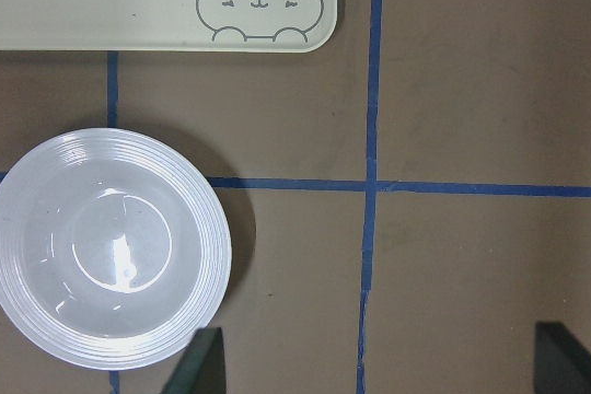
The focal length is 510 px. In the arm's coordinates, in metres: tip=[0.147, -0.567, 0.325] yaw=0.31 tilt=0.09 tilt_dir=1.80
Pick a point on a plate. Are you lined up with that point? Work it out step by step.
Plate: at (108, 245)
Going straight down, the gripper lands at: (349, 205)
Error right in the image ≈ -0.232 m
Error up in the image ≈ -0.032 m
Image right, in the arm's axes = (cos(yaw), sin(yaw)) = (cos(0.31), sin(0.31)) = (0.952, 0.305)
Image up, in the arm's axes = (-sin(yaw), cos(yaw)) = (-0.305, 0.952)
Move = error right * image right + error up * image up = -0.232 * (0.952, 0.305) + (-0.032) * (-0.305, 0.952) = (-0.211, -0.101) m
Goal = tip + move = (0.147, -0.567) + (-0.211, -0.101) = (-0.064, -0.668) m
Distance to move = sqrt((-0.211)^2 + (-0.101)^2) = 0.234 m
Lined up (within 0.02 m)? 0.234 >= 0.02, so no
